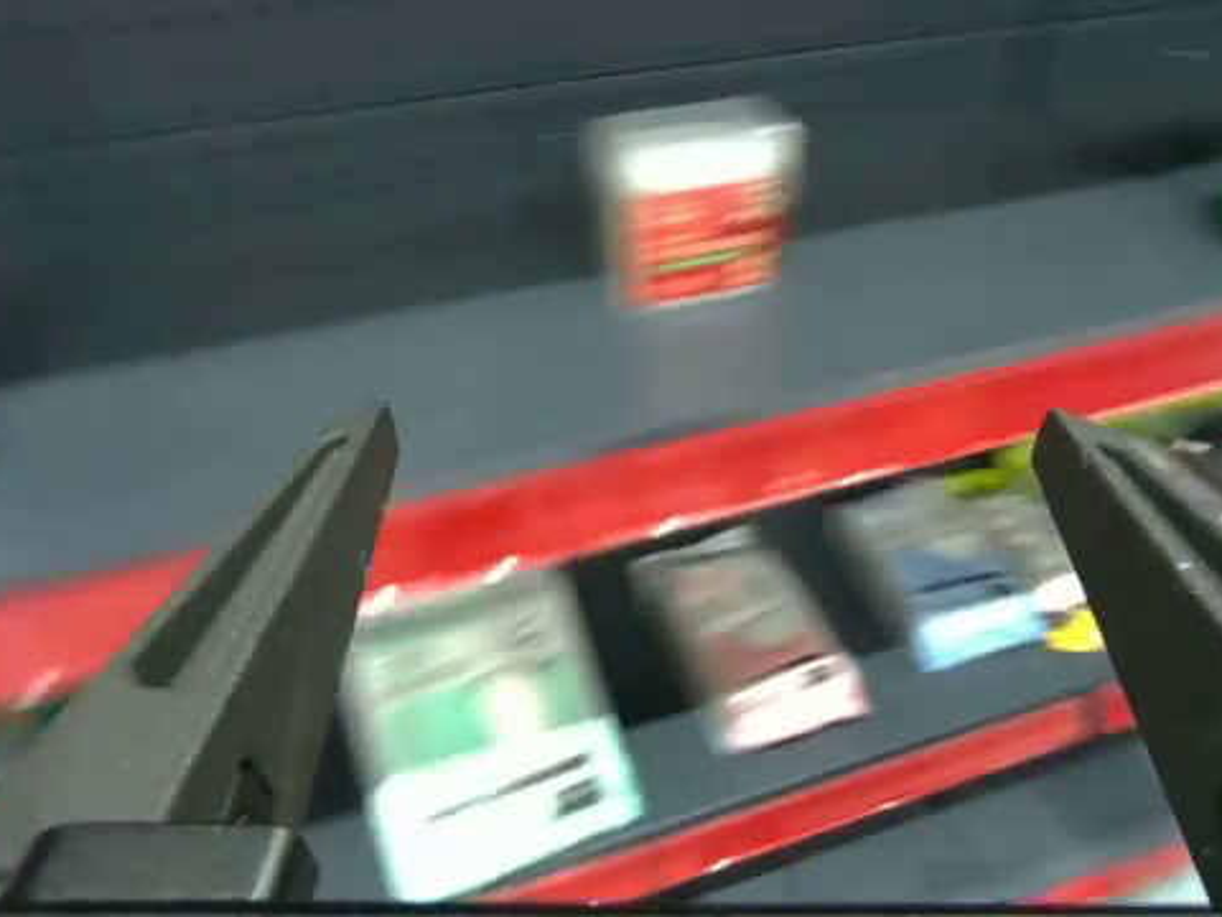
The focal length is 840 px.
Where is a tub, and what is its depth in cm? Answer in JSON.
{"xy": [696, 199], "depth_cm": 41.8}
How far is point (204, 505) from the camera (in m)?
0.363
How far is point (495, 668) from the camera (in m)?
0.683
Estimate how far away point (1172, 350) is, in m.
0.428
